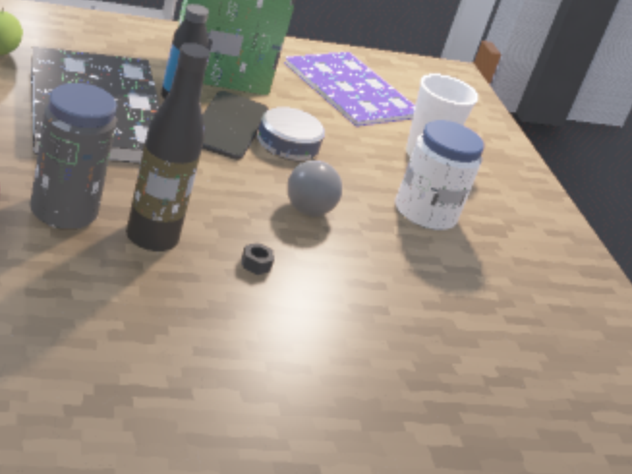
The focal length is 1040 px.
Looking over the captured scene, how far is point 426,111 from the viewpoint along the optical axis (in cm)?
139.6

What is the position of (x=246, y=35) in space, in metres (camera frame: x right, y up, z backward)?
(-0.095, 0.277, -1.421)

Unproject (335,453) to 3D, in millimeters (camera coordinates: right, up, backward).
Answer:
(16, -191, -965)

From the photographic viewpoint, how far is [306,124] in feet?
4.49

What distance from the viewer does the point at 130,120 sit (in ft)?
4.23

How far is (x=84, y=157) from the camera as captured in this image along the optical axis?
1055 mm

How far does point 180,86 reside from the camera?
1027 millimetres

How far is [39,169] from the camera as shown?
1.08 meters

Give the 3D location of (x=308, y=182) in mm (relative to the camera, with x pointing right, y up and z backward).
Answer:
(-9, 63, -1218)

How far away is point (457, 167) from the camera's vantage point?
125.1 cm

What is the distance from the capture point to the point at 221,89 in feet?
4.79

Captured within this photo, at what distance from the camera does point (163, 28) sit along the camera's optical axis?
5.159ft
